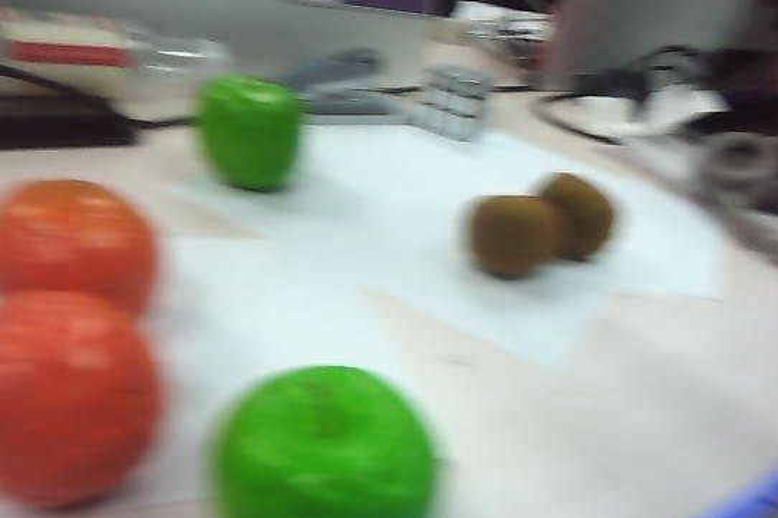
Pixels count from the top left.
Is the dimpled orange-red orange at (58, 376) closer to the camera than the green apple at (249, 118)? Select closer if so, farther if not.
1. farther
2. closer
2

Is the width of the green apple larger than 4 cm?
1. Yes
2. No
1

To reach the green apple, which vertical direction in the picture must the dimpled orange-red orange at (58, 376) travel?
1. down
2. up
2

